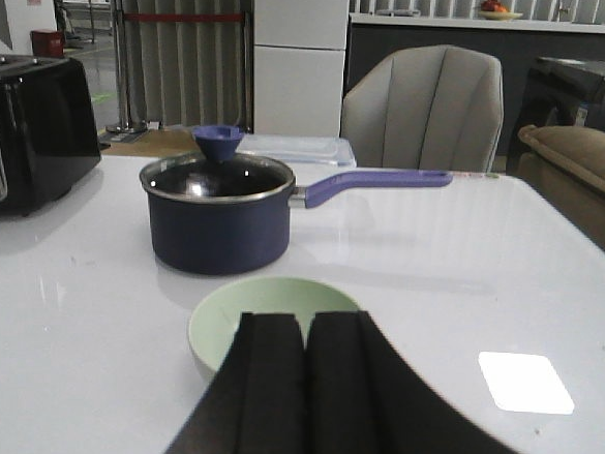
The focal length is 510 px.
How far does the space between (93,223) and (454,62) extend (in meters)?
1.22

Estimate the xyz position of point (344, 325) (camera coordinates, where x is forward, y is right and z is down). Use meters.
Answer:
(0.112, 0.009, 0.021)

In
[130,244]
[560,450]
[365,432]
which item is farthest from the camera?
[130,244]

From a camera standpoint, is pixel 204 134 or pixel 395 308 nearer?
pixel 395 308

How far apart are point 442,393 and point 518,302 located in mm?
180

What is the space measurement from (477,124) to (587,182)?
1.070 ft

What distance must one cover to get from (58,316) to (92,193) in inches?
12.45

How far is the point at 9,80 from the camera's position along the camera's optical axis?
597mm

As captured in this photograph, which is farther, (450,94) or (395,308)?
(450,94)

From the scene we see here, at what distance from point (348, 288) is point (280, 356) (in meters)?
0.45

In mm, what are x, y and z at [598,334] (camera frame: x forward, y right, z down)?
(486, 276, 100)

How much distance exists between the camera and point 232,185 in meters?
0.60

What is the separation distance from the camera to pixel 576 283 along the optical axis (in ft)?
1.88

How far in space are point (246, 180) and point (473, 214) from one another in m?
0.35

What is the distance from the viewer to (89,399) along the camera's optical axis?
37.8 cm

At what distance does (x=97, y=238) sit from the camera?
0.62 m

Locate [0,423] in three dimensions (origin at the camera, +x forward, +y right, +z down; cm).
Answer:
(35.4, -20.8, 13.5)

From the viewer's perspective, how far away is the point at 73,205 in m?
0.70

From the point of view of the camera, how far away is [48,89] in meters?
0.67

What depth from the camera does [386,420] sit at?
0.08m

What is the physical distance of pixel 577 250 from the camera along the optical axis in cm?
65.0

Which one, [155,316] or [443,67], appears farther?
[443,67]

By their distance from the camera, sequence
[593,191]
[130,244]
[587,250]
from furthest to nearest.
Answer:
1. [593,191]
2. [587,250]
3. [130,244]
